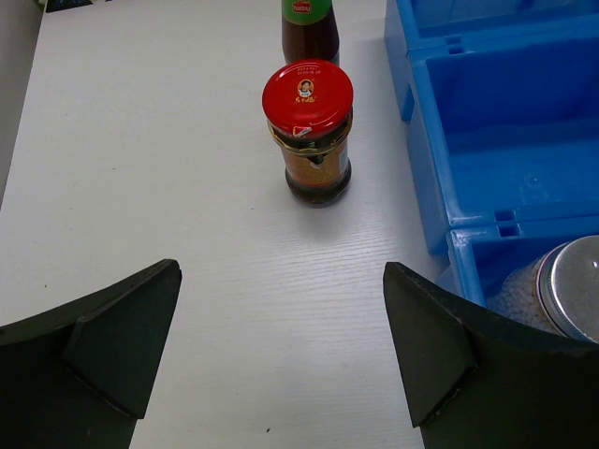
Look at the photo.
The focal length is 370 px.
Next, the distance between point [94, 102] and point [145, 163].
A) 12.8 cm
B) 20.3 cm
A

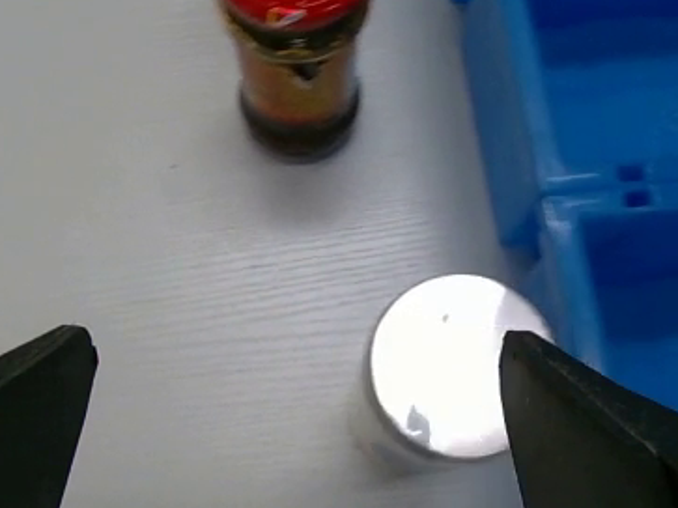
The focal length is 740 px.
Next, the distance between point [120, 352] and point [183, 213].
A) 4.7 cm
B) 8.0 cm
B

